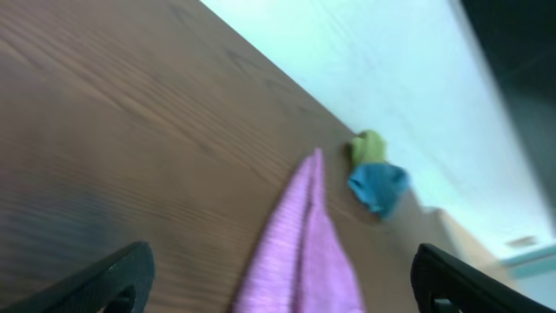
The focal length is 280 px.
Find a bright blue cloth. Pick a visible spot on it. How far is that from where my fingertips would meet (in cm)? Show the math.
Where the fingertips would meet: pixel (277, 256), depth ≈ 9.5 cm
Bright blue cloth: pixel (379, 179), depth ≈ 63.3 cm
Forward = object depth - fingertip depth = 63.3 - 9.5 = 53.8 cm
Right of the fingertips ≈ 22.2 cm
Down from the fingertips ≈ 1.7 cm
Distance = √(forward² + right² + down²) = √(53.8² + 22.2² + 1.7²) = 58.2 cm
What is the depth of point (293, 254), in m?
0.348
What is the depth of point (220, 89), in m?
0.418
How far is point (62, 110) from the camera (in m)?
0.226
